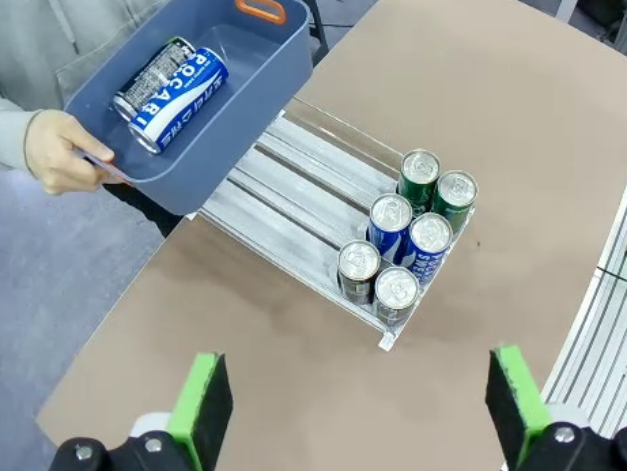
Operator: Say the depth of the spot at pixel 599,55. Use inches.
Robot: Around 33.3 in.
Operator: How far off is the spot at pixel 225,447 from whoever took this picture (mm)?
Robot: Around 627 mm.
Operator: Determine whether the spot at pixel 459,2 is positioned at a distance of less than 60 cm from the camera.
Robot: Nope.
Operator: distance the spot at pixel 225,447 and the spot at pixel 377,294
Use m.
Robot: Around 0.304 m.
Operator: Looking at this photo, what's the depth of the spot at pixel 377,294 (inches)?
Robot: Around 22.3 in.
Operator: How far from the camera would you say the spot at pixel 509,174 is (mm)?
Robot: Around 751 mm.
